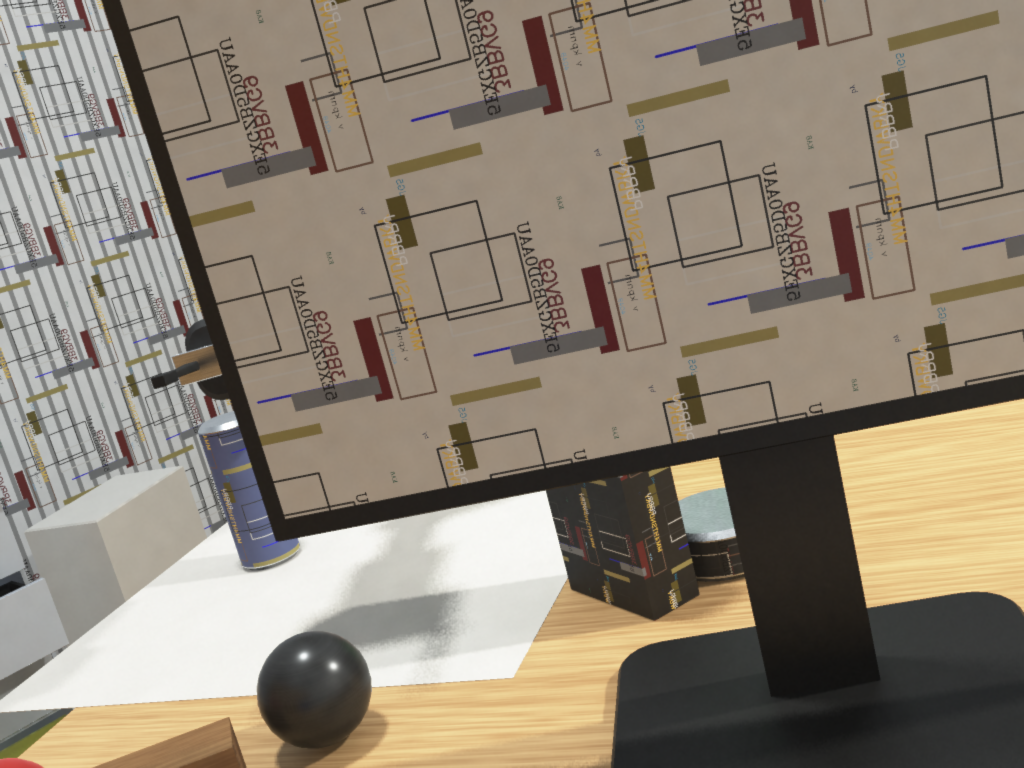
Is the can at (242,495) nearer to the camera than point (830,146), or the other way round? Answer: point (830,146)
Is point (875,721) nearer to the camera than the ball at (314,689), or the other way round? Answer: point (875,721)
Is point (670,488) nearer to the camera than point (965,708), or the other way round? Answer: point (965,708)
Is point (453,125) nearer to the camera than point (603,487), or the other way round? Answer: point (453,125)
